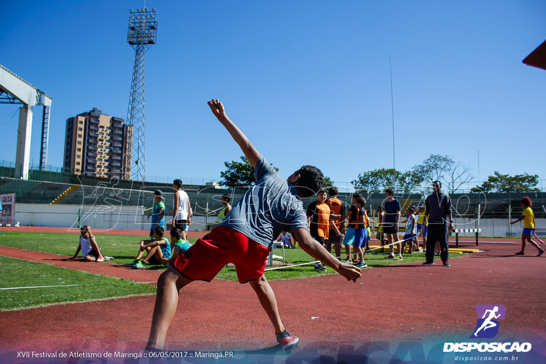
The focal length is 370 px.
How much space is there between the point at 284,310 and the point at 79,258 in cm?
756

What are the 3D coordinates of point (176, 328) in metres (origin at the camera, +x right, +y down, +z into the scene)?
(-1.03, 1.57, 4.00)

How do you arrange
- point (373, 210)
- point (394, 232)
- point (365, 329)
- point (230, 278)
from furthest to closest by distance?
point (373, 210), point (394, 232), point (230, 278), point (365, 329)

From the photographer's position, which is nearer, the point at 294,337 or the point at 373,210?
the point at 294,337

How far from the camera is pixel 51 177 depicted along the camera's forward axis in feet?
136

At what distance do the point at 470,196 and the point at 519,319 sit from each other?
37130mm

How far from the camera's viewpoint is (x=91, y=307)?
480 cm

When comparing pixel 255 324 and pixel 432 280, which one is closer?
pixel 255 324

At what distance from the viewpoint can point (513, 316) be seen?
4508mm

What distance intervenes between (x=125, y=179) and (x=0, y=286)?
61835 millimetres

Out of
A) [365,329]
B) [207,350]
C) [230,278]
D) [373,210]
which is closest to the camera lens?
[207,350]

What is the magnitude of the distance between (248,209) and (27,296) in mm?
4318

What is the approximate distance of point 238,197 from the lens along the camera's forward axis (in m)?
37.3

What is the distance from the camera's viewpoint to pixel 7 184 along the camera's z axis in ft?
113

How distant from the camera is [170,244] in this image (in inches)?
426

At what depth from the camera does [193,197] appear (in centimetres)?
3775

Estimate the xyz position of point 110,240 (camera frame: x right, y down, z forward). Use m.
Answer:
(-7.64, 2.75, 17.48)

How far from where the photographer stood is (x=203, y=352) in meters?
3.26

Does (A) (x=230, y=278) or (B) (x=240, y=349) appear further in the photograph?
(A) (x=230, y=278)

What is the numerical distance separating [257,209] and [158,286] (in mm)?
894

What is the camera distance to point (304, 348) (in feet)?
10.9

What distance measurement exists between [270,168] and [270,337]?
1762 mm

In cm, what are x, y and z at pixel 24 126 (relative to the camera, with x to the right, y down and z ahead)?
(-1822, -407, 2736)
